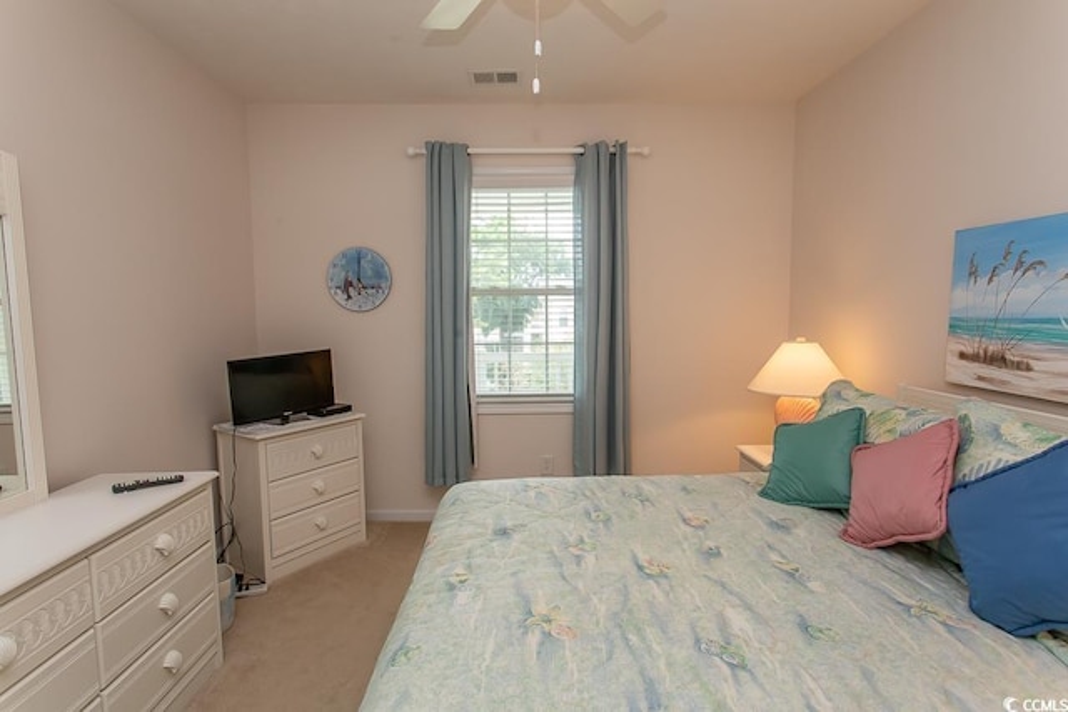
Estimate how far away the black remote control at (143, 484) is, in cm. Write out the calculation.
Edges: (111, 490), (184, 477)
Actual size parallel to the image plane ≈ 26.6 cm
Size in the image = sqrt((184 - 111)^2 + (490 - 477)^2) = 74 px
Focal length ≈ 520 px
Depth = focal length * actual size / size in the image = 520 * 26.6 / 74 = 186.9 cm
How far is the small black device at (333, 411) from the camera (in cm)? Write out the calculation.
Edges: (308, 415), (352, 405)
Actual size parallel to the image plane ≈ 26.3 cm
Size in the image = sqrt((352 - 308)^2 + (415 - 405)^2) = 45 px
Depth = focal length * actual size / size in the image = 520 * 26.3 / 45 = 303.9 cm
